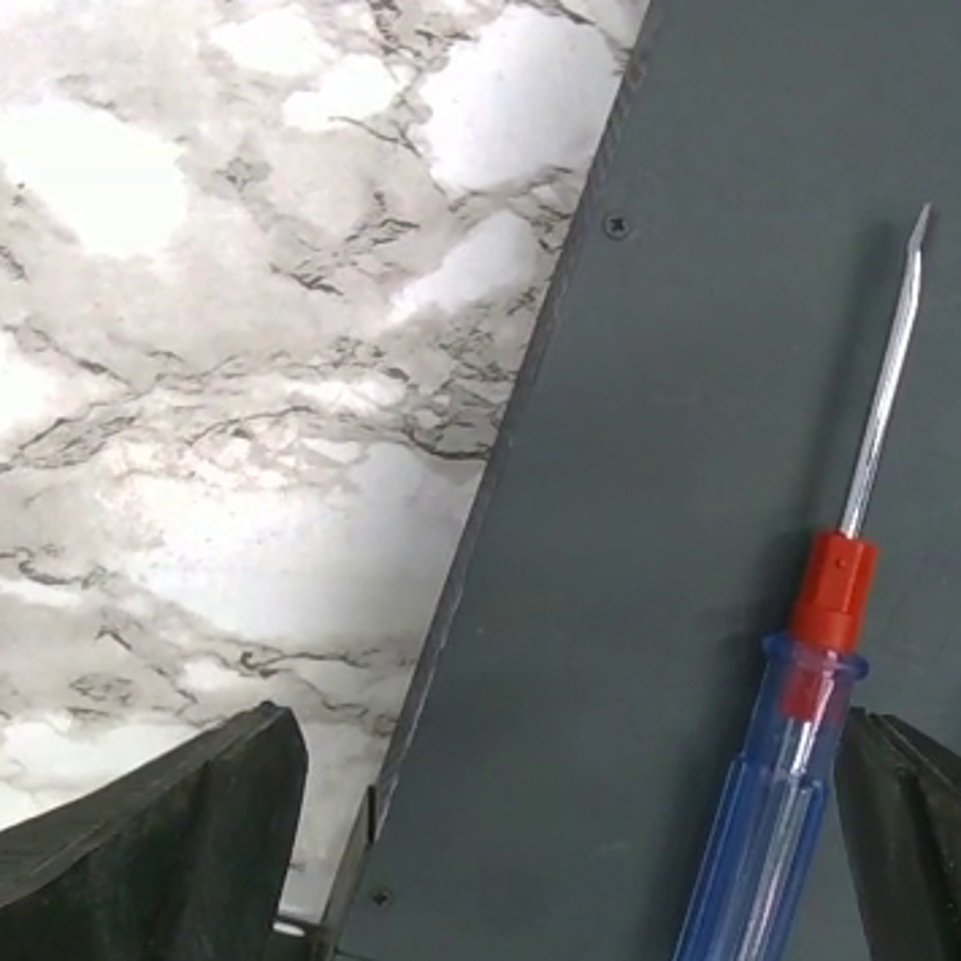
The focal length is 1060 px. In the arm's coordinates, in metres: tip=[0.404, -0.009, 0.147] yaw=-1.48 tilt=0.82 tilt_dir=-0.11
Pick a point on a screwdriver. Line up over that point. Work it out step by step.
Screwdriver: at (832, 591)
Going straight down, the gripper lands at: (502, 661)
Gap right in the image ≈ 0.070 m
Gap up in the image ≈ 0.015 m
Image right, in the arm's axes = (cos(yaw), sin(yaw)) = (cos(-1.48), sin(-1.48)) = (0.091, -0.996)
Image up, in the arm's axes = (-sin(yaw), cos(yaw)) = (0.996, 0.091)
Move = gap right · image right + gap up · image up = 0.070 · (0.091, -0.996) + 0.015 · (0.996, 0.091) = (0.021, -0.068) m
New position = tip + move = (0.404, -0.009) + (0.021, -0.068) = (0.425, -0.077) m
Length of the move = √(0.021² + (-0.068)²) = 0.071 m
Already lined up (within 0.02 m)? 0.071 ≥ 0.02, so no
